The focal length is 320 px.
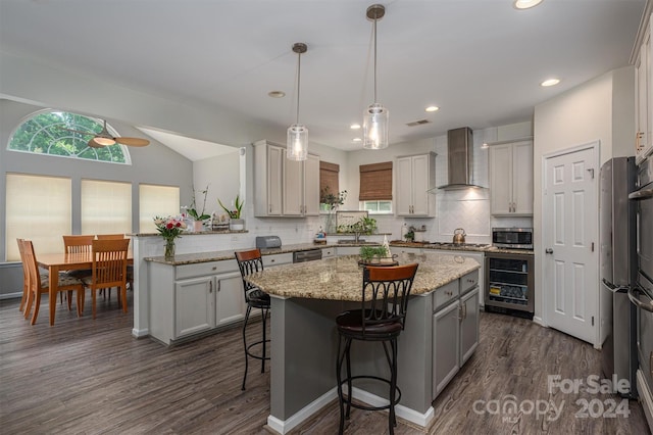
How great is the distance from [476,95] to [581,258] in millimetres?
2107

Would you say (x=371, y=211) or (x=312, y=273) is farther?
(x=371, y=211)

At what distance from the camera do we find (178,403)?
2.30 meters

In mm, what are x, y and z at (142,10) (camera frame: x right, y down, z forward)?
(-1257, -1410, 2188)

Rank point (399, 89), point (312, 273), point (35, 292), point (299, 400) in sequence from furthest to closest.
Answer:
1. point (35, 292)
2. point (399, 89)
3. point (312, 273)
4. point (299, 400)

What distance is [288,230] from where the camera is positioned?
5367mm

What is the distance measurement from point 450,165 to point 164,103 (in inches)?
164

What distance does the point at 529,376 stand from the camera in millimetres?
2658

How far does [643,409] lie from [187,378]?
10.9ft

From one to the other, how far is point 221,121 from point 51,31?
2042 millimetres

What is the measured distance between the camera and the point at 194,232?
4.03m

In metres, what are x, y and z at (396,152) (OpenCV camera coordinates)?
(1.31, -1.22, 6.02)

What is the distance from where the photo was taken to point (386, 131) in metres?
2.51

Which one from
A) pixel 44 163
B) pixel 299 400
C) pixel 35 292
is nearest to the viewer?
pixel 299 400

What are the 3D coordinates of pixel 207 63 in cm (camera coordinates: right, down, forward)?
(-109, -141, 295)

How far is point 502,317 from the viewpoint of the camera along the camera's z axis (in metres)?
4.23

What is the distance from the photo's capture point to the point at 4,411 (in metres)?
2.19

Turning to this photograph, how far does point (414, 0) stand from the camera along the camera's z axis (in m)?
2.07

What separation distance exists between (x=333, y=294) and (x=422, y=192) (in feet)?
13.2

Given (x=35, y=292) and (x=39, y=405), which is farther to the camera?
(x=35, y=292)

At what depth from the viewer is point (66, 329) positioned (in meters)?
3.85

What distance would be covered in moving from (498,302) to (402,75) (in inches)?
127

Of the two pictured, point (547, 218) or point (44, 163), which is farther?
point (44, 163)
